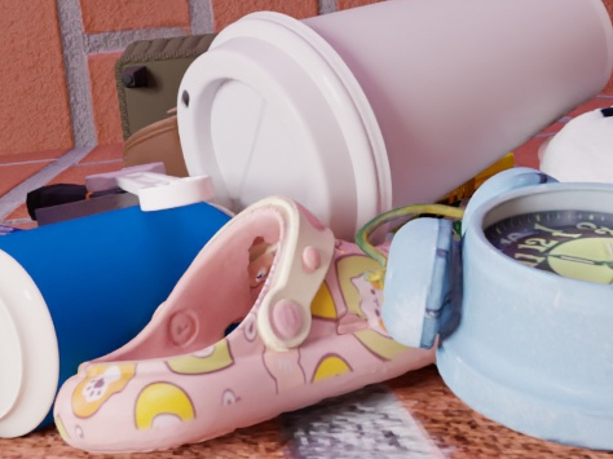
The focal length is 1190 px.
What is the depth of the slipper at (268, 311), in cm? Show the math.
Opposite edges: (54, 401), (382, 291)
Physical span parallel to the image plane ≈ 13.8 cm
Span in pixels = √((382 - 54)² + (401 - 291)²) = 346 px
Depth = focal length × physical span / span in pixels = 1190 × 13.8 / 346 = 47.5 cm
